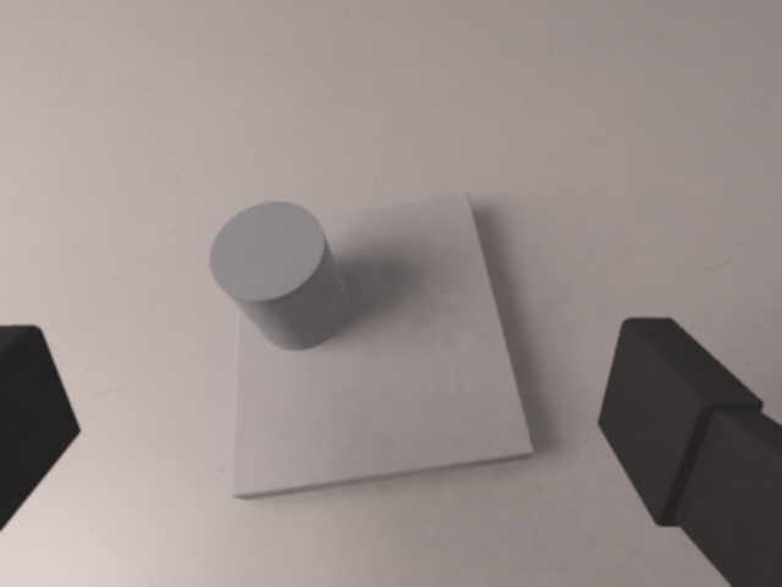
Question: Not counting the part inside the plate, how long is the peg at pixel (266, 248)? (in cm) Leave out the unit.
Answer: 4

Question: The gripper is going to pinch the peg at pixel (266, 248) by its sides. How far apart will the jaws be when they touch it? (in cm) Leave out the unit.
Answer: 3

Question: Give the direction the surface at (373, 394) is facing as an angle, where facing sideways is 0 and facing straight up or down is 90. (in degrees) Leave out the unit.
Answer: 90

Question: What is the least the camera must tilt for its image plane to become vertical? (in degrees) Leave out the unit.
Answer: 62

